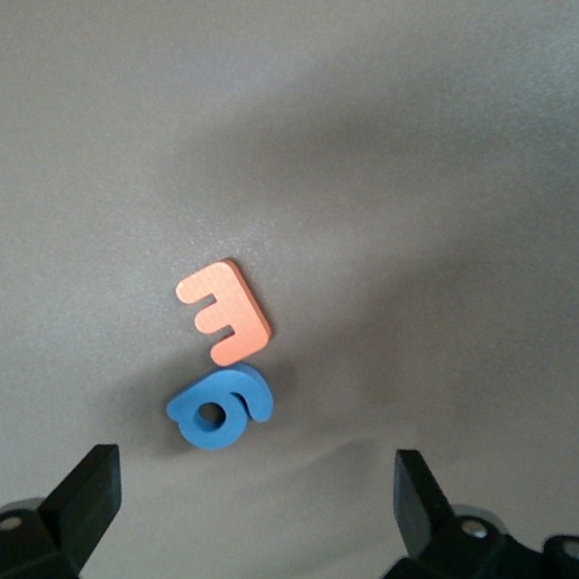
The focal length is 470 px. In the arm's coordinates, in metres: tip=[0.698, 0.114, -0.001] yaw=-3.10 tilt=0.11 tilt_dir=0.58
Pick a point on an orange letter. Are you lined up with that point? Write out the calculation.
Orange letter: at (237, 310)
Spot straight below the gripper: (258, 468)
Error right in the image ≈ -0.005 m
Error up in the image ≈ 0.058 m
Image right, in the arm's axes = (cos(yaw), sin(yaw)) = (cos(-3.10), sin(-3.10)) = (-0.999, -0.042)
Image up, in the arm's axes = (-sin(yaw), cos(yaw)) = (0.042, -0.999)
Move = error right × image right + error up × image up = -0.005 × (-0.999, -0.042) + 0.058 × (0.042, -0.999) = (0.007, -0.058) m
New position = tip + move = (0.698, 0.114) + (0.007, -0.058) = (0.705, 0.056) m
Length of the move = √(0.007² + (-0.058)²) = 0.058 m
Lined up (within 0.02 m)? 0.058 ≥ 0.02, so no
